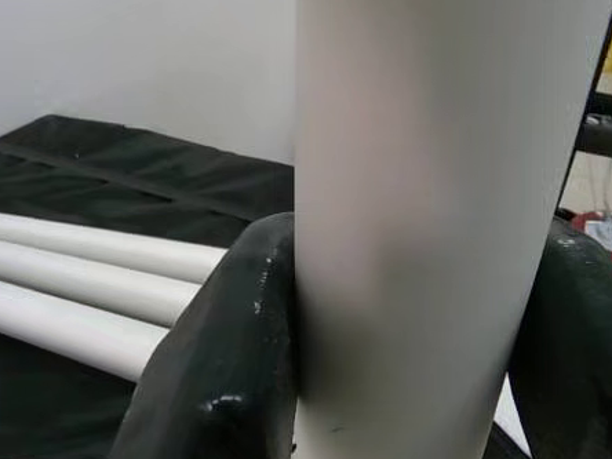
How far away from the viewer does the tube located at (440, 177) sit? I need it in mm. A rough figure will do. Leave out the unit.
57
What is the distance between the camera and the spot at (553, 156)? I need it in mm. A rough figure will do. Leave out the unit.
58
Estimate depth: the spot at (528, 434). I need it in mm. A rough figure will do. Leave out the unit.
74
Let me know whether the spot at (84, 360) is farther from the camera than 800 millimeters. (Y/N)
N
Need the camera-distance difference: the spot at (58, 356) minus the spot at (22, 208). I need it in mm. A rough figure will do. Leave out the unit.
-139
